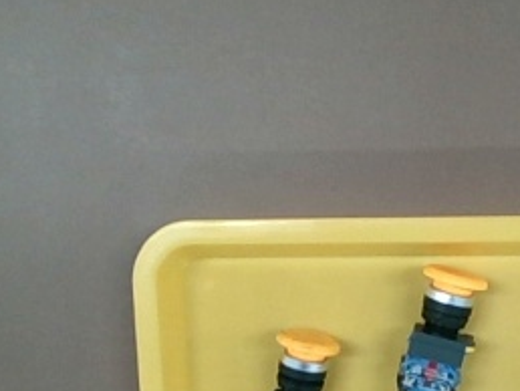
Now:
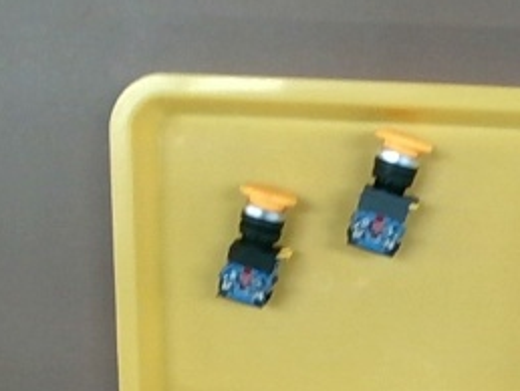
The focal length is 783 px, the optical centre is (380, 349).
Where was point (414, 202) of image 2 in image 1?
[469, 344]
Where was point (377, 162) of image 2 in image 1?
[427, 303]
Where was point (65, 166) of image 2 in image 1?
[87, 318]
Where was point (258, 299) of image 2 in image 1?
out of view
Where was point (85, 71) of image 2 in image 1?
[106, 218]
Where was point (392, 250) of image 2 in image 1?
out of view
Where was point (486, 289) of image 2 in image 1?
out of view
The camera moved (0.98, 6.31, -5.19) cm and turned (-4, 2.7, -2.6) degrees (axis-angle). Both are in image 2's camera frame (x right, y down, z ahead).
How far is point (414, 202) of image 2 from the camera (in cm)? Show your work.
In image 1: (469, 344)
Lens distortion: small
With the camera's turn undone = (469, 344) rotated by (4, -2.7, 2.6) degrees = (433, 293)
Shift in y = 293 - 202 = 91 px
Pixels from centre = 293 - 349 = -56 px
Depth = (focal length * move down - pixels from centre * move ahead) / shift = (783 * 6.31 - (-56) * (-5.19)) / 91 = (4940.73 - 290.64) / 91 = 4650.09 / 91 = 51.1 cm
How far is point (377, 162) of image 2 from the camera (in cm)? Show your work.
In image 1: (427, 303)
Lens distortion: small
With the camera's turn undone = (427, 303) rotated by (4, -2.7, 2.6) degrees = (394, 249)
Shift in y = 249 - 162 = 87 px
Pixels from centre = 249 - 349 = -100 px
Depth = (focal length * move down - pixels from centre * move ahead) / shift = (783 * 6.31 - (-100) * (-5.19)) / 87 = (4940.73 - 519) / 87 = 4421.73 / 87 = 50.8 cm
